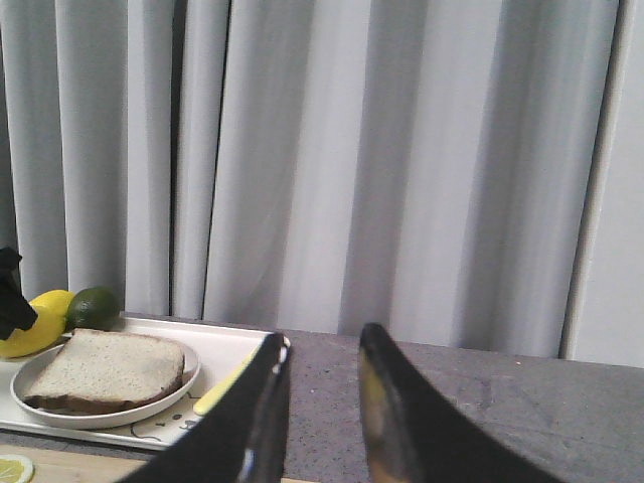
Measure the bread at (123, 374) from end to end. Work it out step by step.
Actual size ≈ 14.1 cm
Edges: (46, 367), (182, 381)
Apparent size = √((182 - 46)² + (381 - 367)²) = 137 px
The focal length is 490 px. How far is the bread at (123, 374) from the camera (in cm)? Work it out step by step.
Depth = focal length · actual size / apparent size = 490 · 14.1 / 137 = 50.4 cm
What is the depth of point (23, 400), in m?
0.492
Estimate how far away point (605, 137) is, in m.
0.664
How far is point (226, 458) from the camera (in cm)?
6.6
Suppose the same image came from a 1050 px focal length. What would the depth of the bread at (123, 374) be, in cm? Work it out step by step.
Depth = focal length · actual size / apparent size = 1050 · 14.1 / 137 = 108.1 cm
